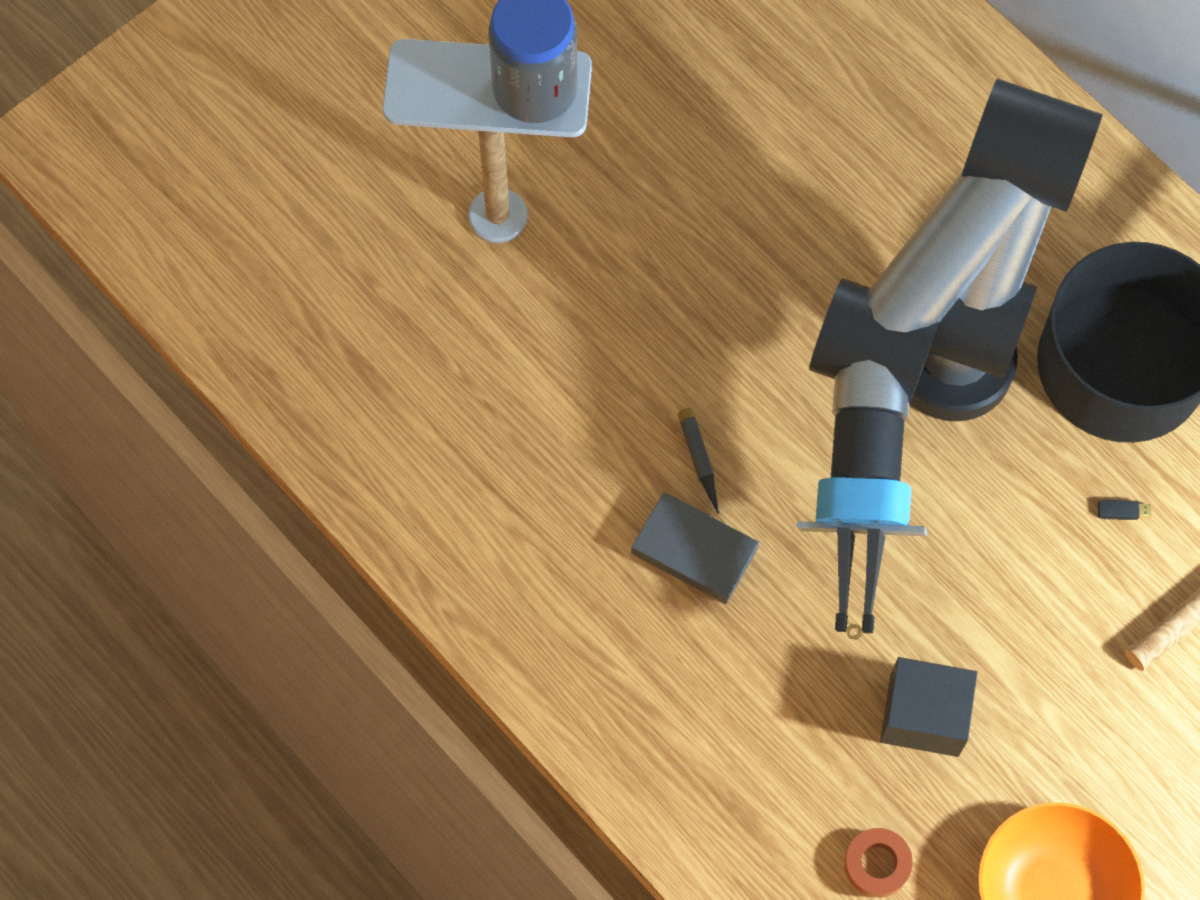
dist the marker near (698, 453) to the plug near (1123, 510):
1.3 ft
depth reading for the box near (695, 547):
7.6 ft
range to the marker near (698, 453):
7.7 ft
the plug near (1123, 510) depth from viewpoint:
7.7 ft
camera range to the point at (833, 367):
7.4 ft
the point at (1066, 93) depth estimate:
8.2 ft
